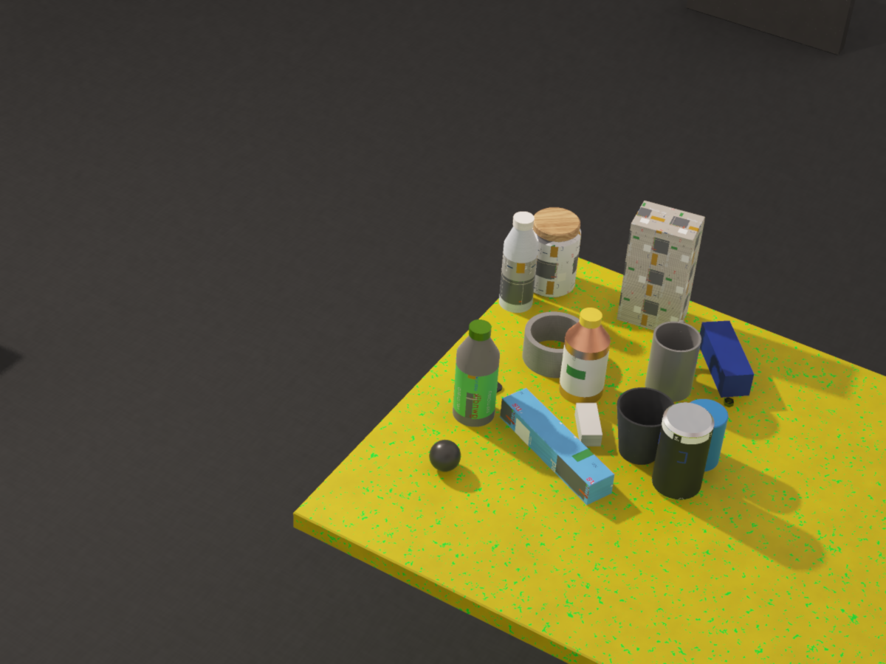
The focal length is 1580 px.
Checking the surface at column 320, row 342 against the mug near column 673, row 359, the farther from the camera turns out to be the surface at column 320, row 342.
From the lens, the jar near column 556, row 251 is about 8 ft away.
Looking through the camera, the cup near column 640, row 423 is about 7 ft away.
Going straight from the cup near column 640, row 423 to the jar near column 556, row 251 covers 1 ft.
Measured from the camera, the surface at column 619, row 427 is 7 ft away.
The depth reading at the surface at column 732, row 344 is 7 ft.
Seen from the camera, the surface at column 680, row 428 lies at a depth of 7 ft.
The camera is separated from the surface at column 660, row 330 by 7 ft.
